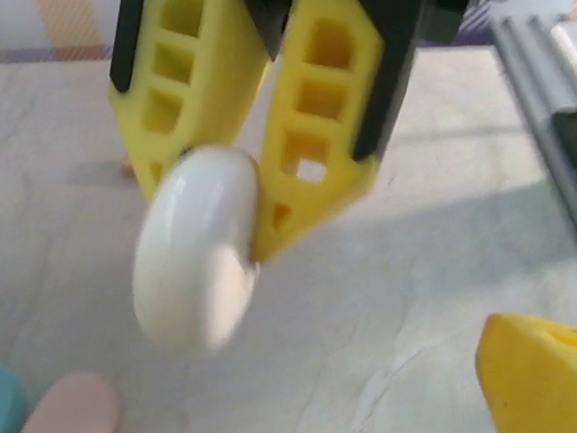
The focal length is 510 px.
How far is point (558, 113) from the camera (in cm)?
43.7
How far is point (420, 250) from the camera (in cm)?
35.3
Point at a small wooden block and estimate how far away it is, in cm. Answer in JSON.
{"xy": [70, 427], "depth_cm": 26.4}
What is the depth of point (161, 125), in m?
0.126
